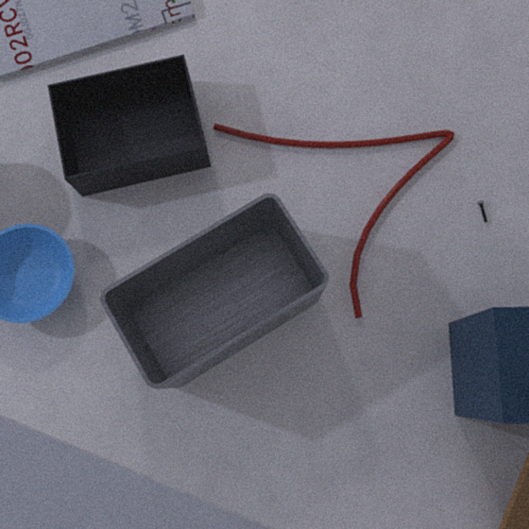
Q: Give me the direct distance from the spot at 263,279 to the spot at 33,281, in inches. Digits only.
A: 7.1
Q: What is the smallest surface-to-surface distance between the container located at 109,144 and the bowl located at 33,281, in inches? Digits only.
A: 1.4
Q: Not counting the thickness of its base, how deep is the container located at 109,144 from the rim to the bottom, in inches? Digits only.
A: 1.6
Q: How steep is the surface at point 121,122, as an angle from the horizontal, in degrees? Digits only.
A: 0
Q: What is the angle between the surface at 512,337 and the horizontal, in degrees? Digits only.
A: 0
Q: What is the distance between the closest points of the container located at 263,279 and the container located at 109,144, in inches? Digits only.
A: 2.6
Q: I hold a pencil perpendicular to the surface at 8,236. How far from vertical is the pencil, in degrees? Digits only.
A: 63
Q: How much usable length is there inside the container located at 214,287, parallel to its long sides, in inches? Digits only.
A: 5.2
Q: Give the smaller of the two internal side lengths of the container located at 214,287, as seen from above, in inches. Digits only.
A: 2.8
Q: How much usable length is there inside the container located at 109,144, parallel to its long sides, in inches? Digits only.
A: 4.1
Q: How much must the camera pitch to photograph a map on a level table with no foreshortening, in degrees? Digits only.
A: 11
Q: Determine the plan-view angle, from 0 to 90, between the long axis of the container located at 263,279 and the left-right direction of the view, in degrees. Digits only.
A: 32
